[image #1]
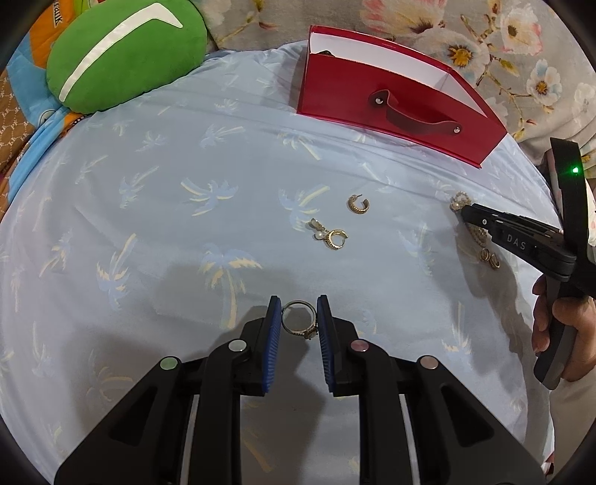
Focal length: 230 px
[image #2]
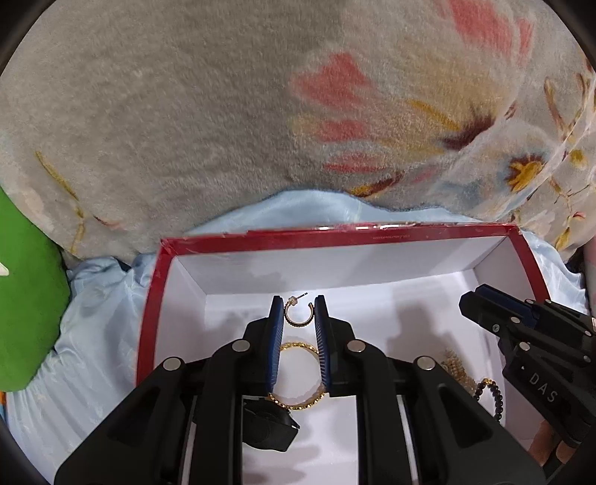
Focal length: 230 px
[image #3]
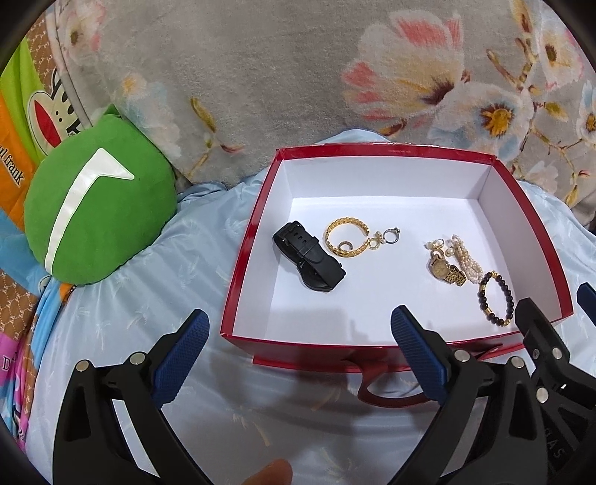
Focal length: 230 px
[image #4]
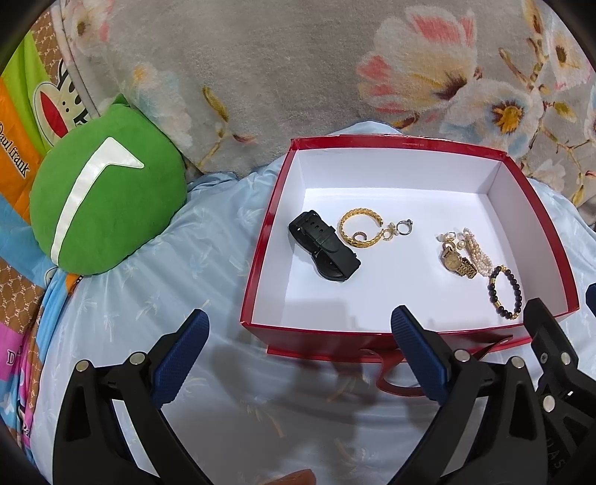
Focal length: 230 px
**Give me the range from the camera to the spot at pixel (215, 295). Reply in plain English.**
The camera sees the spot at pixel (215, 295) at a depth of 26.3 centimetres.

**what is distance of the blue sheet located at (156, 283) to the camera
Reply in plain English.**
The estimated depth of the blue sheet located at (156, 283) from the camera is 28.5 centimetres.

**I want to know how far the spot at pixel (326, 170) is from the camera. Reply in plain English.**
Seen from the camera, the spot at pixel (326, 170) lies at a depth of 31.5 centimetres.

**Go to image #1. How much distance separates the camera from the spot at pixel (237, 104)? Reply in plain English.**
The spot at pixel (237, 104) sits 26.5 centimetres from the camera.

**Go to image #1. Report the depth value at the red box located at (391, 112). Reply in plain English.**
The red box located at (391, 112) appears at a camera distance of 22.1 centimetres.

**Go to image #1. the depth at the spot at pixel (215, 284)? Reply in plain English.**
The picture puts the spot at pixel (215, 284) at a depth of 13.7 centimetres.

